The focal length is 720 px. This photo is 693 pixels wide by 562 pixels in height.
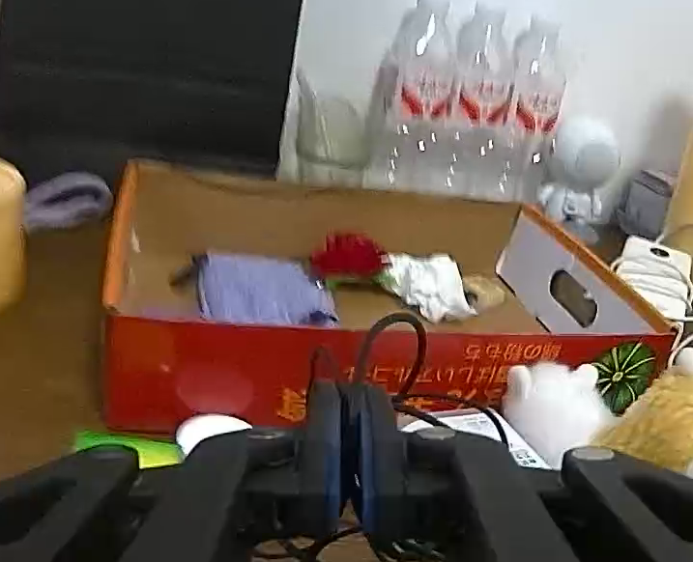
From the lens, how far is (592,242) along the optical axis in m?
0.756

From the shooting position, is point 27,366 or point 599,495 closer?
point 599,495

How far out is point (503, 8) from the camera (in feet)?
2.281

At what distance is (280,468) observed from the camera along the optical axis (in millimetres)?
105

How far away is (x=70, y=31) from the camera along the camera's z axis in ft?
1.713

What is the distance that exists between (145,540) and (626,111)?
32.21 inches

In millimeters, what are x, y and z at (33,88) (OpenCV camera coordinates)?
(-255, -153, 533)

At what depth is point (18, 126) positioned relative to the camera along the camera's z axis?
0.542m

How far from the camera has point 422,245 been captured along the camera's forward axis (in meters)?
0.588

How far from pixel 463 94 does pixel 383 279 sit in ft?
0.787

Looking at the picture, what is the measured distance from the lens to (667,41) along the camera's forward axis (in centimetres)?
74.8

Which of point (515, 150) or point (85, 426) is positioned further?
point (515, 150)

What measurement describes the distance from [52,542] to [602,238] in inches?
30.95

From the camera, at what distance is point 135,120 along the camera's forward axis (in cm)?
56.3

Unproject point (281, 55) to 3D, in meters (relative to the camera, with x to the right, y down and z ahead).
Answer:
(-0.053, -0.182, 0.562)

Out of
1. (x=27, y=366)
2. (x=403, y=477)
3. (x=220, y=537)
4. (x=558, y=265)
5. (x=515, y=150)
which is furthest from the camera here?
(x=515, y=150)

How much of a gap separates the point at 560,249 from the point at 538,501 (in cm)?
48.3

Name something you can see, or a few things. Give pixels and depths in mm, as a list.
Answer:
- red cardboard box (201, 378): 341 mm
- purple cloth (259, 288): 502 mm
